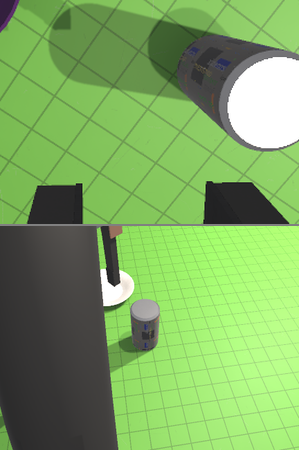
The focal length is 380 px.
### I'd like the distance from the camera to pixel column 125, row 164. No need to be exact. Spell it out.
Thirty-seven centimetres.

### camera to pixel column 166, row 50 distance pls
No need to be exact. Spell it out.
Thirty-five centimetres.

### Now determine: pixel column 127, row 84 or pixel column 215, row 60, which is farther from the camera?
Pixel column 127, row 84.

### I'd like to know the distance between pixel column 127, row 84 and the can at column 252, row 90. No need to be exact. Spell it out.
Fourteen centimetres.

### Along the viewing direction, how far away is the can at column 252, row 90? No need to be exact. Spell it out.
Twenty-four centimetres.

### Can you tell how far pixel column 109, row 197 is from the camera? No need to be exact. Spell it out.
Thirty-eight centimetres.

